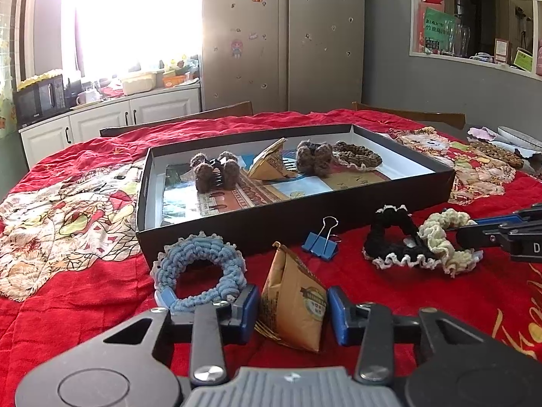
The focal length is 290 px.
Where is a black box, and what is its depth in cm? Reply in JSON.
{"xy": [296, 217], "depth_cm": 21.7}
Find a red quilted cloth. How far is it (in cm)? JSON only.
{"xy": [487, 305], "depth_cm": 16.5}
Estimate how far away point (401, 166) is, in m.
0.36
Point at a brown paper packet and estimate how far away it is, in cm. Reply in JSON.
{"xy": [294, 308], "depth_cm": 13.4}
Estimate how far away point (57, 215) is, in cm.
26.5
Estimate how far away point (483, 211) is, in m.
0.28
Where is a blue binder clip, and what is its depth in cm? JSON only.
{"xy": [321, 244], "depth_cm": 22.2}
